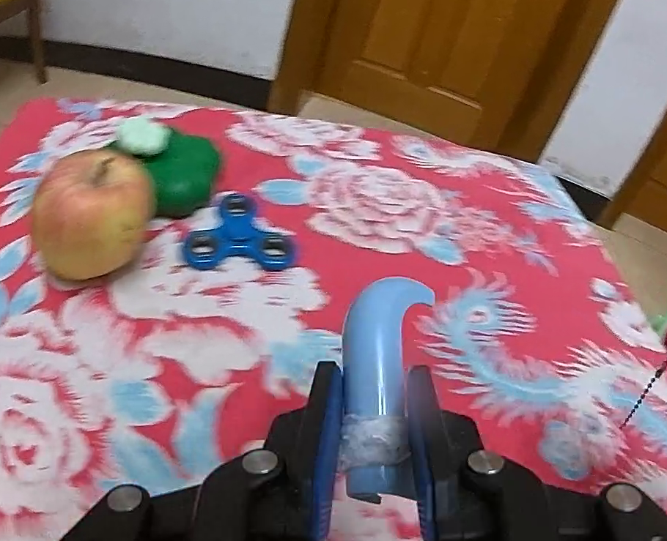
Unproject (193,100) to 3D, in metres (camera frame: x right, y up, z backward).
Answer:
(-0.526, 0.616, -1.521)

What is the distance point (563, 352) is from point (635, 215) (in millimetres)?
1912

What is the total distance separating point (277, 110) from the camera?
1.552 meters

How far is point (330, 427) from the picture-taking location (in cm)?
9.8

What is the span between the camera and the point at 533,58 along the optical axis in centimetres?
140.6

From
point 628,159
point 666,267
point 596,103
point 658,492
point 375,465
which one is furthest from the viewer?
point 666,267

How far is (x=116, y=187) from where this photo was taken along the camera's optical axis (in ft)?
0.697

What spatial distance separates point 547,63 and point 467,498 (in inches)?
64.04

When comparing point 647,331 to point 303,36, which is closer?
point 647,331

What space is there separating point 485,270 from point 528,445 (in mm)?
140

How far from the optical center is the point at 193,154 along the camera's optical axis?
301 mm

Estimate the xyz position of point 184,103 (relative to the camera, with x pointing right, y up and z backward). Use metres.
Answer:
(-0.552, 0.597, -1.498)

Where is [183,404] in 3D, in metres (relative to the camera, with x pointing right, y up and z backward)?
(-0.073, -0.064, -0.202)

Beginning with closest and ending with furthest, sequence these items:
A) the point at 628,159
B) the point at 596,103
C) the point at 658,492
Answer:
the point at 658,492 → the point at 596,103 → the point at 628,159

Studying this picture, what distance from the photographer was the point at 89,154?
0.215 meters

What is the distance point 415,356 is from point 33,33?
5.952 ft

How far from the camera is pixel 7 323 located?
202 mm

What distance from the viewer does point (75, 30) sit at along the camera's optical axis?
1.412 meters

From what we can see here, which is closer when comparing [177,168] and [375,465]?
[375,465]

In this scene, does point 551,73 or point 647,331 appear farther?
point 551,73

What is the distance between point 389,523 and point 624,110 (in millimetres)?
1590

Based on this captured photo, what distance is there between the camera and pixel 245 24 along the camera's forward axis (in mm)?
1349

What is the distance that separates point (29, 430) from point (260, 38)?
1.486 metres
